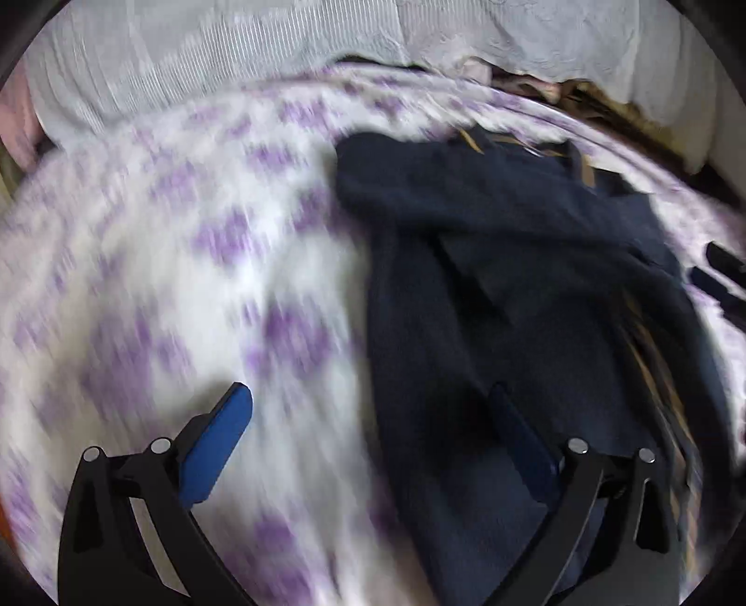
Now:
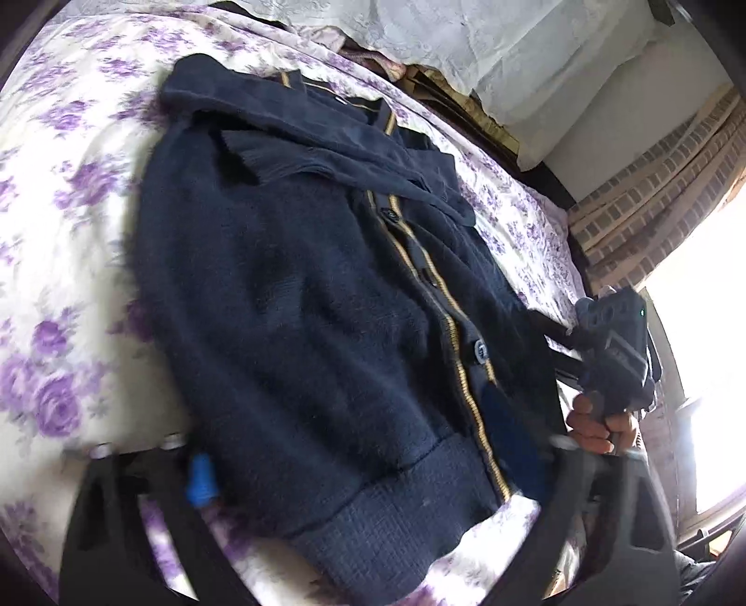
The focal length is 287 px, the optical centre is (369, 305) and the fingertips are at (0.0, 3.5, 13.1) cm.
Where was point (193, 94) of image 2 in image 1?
[383, 192]
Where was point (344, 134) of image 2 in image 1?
[562, 209]
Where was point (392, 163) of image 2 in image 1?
[612, 234]
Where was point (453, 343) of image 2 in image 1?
[678, 478]
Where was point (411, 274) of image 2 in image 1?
[655, 407]
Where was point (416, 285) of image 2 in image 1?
[658, 420]
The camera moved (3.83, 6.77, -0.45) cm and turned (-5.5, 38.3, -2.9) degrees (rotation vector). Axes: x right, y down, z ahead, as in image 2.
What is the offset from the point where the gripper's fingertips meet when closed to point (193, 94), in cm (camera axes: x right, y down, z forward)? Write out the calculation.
Same point in image 1: (383, 192)
Lens distortion: too large to triangulate
Depth by eye ≈ 13.4 cm
Right of the camera ≈ -12.8 cm
Down from the camera ≈ -15.3 cm
Offset = (right, down, depth) - fingertips = (-12.8, -15.3, 13.4) - (0.0, 3.5, 13.1) = (-12.8, -18.8, 0.3) cm
Would closing now pinch that exact spot? no
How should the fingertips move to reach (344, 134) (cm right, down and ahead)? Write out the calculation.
Same point in image 1: (562, 209)
Lens distortion: too large to triangulate
Depth by eye ≈ 21.6 cm
Right of the camera ≈ -2.2 cm
Down from the camera ≈ -14.8 cm
Offset = (right, down, depth) - fingertips = (-2.2, -14.8, 21.6) - (0.0, 3.5, 13.1) = (-2.2, -18.3, 8.5) cm
Would closing now pinch that exact spot? no
